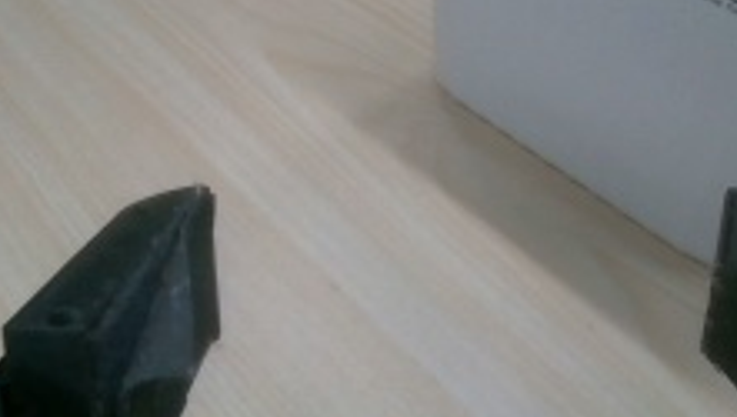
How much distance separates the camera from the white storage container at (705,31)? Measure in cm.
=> 17.3 centimetres.
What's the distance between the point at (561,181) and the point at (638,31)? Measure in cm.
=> 7.5 centimetres.
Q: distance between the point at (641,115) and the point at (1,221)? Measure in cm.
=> 21.1 centimetres.
